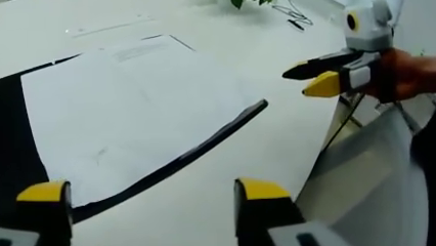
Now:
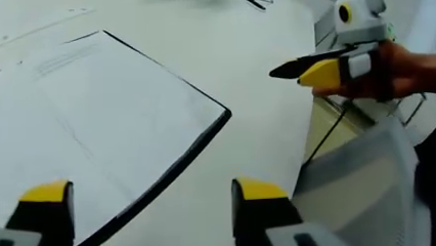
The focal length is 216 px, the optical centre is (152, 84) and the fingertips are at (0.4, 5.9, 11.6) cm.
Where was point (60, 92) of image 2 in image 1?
[140, 74]
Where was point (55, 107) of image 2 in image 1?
[136, 84]
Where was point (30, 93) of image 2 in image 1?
[113, 72]
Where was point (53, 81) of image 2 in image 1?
[133, 67]
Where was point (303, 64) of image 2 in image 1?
[313, 66]
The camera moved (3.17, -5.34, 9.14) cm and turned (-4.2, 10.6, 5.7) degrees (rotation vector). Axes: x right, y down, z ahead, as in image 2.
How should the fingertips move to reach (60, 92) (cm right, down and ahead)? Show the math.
In image 1: (140, 74)
Lens distortion: too large to triangulate
Estimated depth ~ 28.8 cm
Right of the camera ~ -13.0 cm
Down from the camera ~ 1.2 cm
From the fingertips = (right, down, depth) - fingertips = (-13.0, 1.2, 28.8) - (0.4, 5.9, 11.6) = (-13.4, -4.7, 17.2) cm
Is that point where the fingertips would close? no
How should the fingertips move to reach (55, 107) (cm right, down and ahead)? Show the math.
In image 1: (136, 84)
Lens distortion: too large to triangulate
Estimated depth ~ 26.7 cm
Right of the camera ~ -12.9 cm
Down from the camera ~ 3.1 cm
From the fingertips = (right, down, depth) - fingertips = (-12.9, 3.1, 26.7) - (0.4, 5.9, 11.6) = (-13.3, -2.8, 15.1) cm
Is that point where the fingertips would close? no
